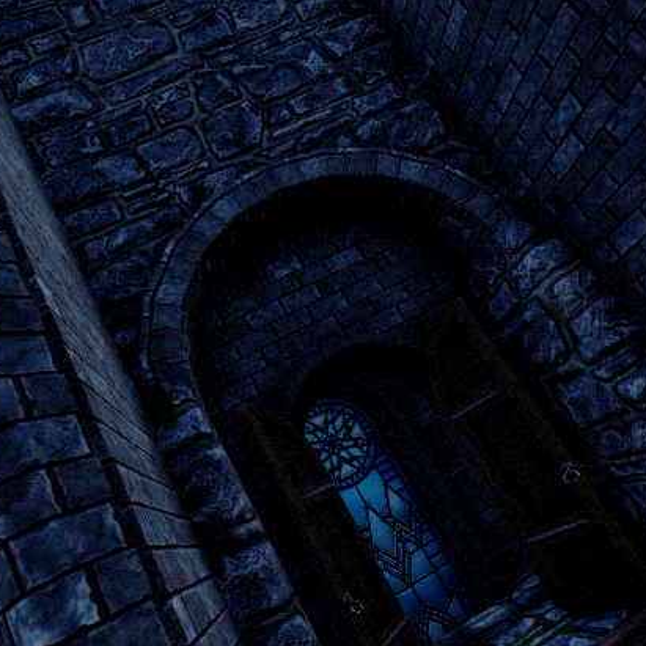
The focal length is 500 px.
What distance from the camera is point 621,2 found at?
3.22 metres

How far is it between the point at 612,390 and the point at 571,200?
1.50 m

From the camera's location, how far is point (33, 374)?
1.88 metres

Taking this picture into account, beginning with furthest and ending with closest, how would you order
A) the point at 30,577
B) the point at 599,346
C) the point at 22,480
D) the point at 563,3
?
the point at 599,346 > the point at 563,3 > the point at 22,480 > the point at 30,577

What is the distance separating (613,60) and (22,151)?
4217 millimetres

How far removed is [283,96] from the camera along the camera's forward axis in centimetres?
493

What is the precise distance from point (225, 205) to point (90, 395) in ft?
8.29

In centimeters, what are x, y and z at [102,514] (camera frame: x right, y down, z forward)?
(-80, 70, 172)

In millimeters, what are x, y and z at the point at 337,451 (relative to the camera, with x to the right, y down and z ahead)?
(170, 1738, 6524)

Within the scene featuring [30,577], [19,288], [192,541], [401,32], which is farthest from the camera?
[401,32]

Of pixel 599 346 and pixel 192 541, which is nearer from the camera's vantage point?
pixel 192 541

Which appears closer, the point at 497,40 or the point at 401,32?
the point at 497,40

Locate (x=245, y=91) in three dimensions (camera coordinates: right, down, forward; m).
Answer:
(-0.74, -2.12, 4.92)

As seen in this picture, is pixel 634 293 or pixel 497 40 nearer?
pixel 634 293

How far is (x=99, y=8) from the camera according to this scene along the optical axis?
5244 millimetres

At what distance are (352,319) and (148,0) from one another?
12.5 feet

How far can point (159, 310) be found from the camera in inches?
151

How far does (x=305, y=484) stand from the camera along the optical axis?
3.81 metres

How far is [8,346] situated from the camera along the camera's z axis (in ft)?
6.18

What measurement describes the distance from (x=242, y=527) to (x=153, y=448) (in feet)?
2.48

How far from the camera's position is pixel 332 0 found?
18.1ft

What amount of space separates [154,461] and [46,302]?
1155mm

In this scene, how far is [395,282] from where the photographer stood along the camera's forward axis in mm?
4965
